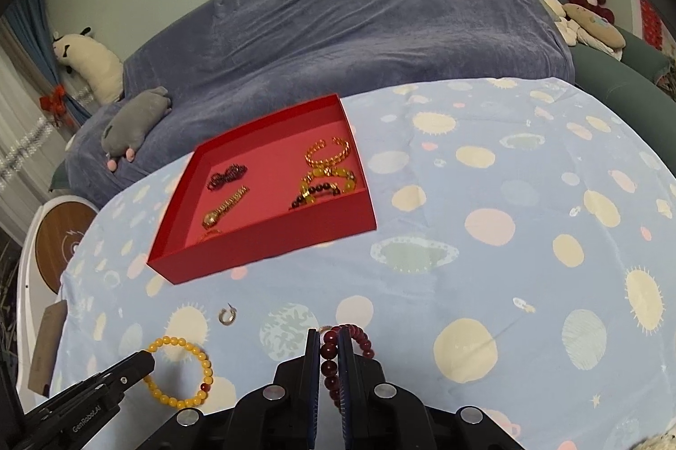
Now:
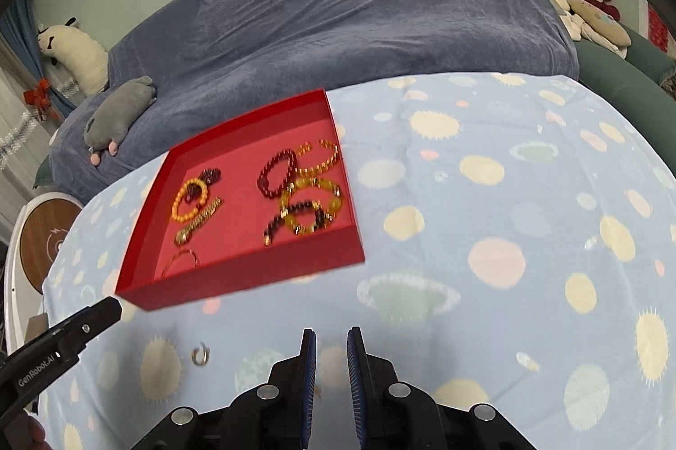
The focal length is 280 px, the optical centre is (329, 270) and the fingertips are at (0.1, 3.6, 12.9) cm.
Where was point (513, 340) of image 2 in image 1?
[509, 287]
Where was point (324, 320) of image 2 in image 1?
[343, 275]
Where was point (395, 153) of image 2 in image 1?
[400, 145]
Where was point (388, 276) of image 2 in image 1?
[397, 239]
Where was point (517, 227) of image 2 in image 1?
[507, 199]
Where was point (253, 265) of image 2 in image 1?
[279, 232]
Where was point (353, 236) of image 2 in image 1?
[366, 202]
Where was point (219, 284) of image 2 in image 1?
[246, 253]
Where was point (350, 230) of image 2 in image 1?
[363, 196]
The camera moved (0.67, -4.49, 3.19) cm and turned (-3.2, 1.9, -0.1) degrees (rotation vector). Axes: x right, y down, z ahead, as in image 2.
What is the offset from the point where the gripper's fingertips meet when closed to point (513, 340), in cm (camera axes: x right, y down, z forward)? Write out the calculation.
Same point in image 1: (509, 287)
Lens distortion: too large to triangulate
Depth ≈ 15.5 cm
Right of the camera ≈ 12.4 cm
Down from the camera ≈ 4.8 cm
Offset = (right, down, depth) - fingertips = (12.4, 4.8, 15.5) - (0.1, 3.6, 12.9) = (12.3, 1.2, 2.6) cm
Would the fingertips close on that exact spot? no
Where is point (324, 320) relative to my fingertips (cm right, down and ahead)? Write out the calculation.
Same point in image 1: (343, 275)
Lens distortion: small
With the camera's turn undone = (343, 275) rotated by (3.2, -1.9, 0.1) degrees = (334, 259)
Parallax in y = 259 - 320 = -61 px
Pixels from centre = 259 - 270 = -11 px
Depth = (focal length · move down - pixels from centre · move ahead) / parallax = (280 · (-4.49) - (-11) · 3.19) / (-61) = (-1257.2 - (-35.09)) / (-61) = -1222.11 / (-61) = 20.0 cm
Right of the camera = (x - centre x) · depth / focal length = (324 - 329) · 20.0 / 280 = -0.4 cm
Down from the camera = (y - centre y) · depth / focal length = (320 - 270) · 20.0 / 280 = 3.6 cm
Offset = (right, down, depth) - fingertips = (-0.4, 3.6, 20.0) - (0.1, 3.6, 12.9) = (-0.5, 0.0, 7.1) cm
Would the fingertips close on that exact spot? no
